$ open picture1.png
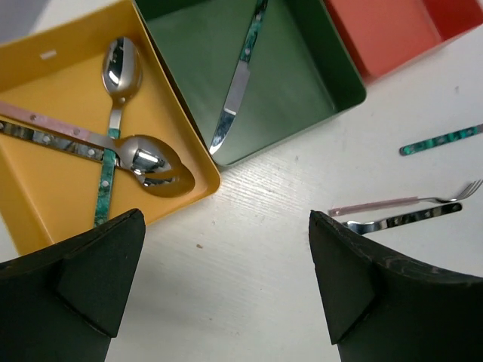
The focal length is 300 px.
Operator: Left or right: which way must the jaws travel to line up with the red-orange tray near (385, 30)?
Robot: For alignment with the red-orange tray near (385, 30), the direction of travel is right.
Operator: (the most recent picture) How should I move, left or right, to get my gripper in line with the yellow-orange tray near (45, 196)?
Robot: To reach the yellow-orange tray near (45, 196), the hand has to go left.
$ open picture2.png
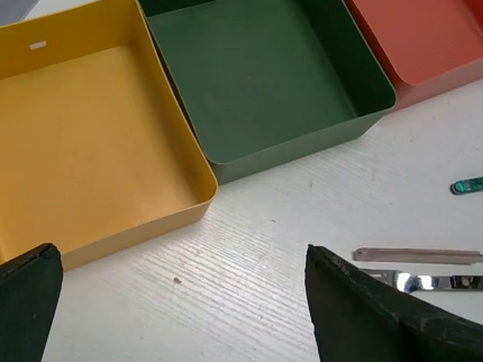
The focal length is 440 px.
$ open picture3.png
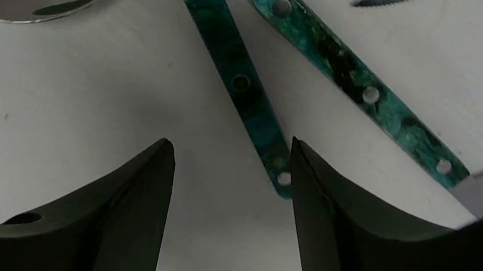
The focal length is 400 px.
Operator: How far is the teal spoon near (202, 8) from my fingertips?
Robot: The straight-line distance between the gripper tips and the teal spoon near (202, 8) is 2.1 inches.
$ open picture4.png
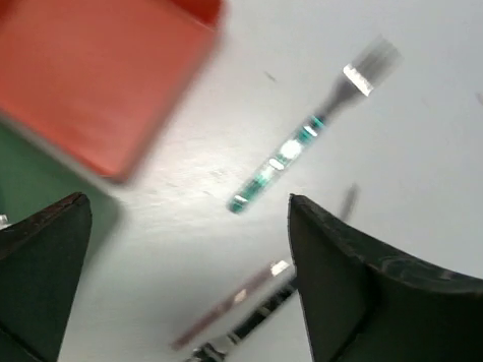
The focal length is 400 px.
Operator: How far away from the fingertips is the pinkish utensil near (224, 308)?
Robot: The distance from the fingertips to the pinkish utensil near (224, 308) is 9.1 inches.
